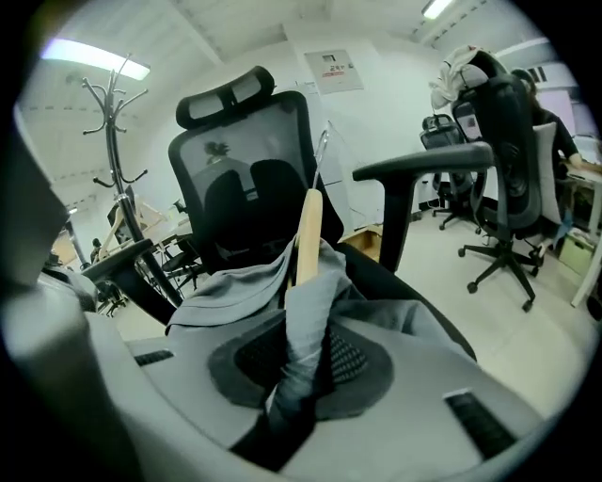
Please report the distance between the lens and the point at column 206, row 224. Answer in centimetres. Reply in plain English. The depth of the point at column 206, row 224 is 39.3 cm.
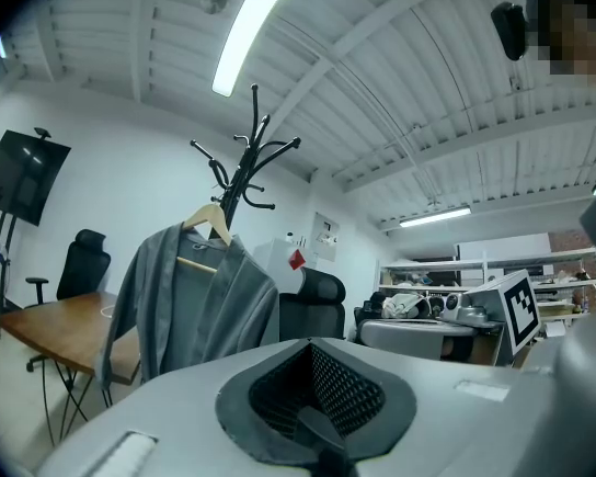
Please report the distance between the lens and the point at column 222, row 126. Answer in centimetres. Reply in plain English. The depth of the point at column 222, row 126 is 182.1 cm.
